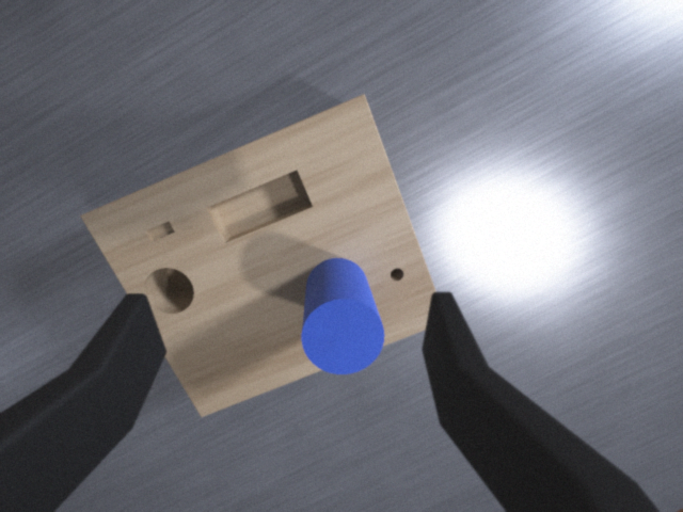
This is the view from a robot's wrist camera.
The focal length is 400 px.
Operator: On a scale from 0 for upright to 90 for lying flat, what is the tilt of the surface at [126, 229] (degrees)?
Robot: ~90°
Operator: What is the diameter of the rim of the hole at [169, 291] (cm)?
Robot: ~2.6 centimetres
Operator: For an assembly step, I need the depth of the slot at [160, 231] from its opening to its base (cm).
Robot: ~0.3 centimetres
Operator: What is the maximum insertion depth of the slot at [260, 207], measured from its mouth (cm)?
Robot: ~1.5 centimetres
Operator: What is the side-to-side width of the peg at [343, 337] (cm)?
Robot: ~3.3 centimetres
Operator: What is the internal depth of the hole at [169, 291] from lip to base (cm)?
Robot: ~3.4 centimetres
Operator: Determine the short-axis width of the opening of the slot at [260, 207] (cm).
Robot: ~2.0 centimetres
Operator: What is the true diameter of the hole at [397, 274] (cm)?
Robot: ~0.7 centimetres
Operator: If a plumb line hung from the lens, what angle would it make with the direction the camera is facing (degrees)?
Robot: ~16°
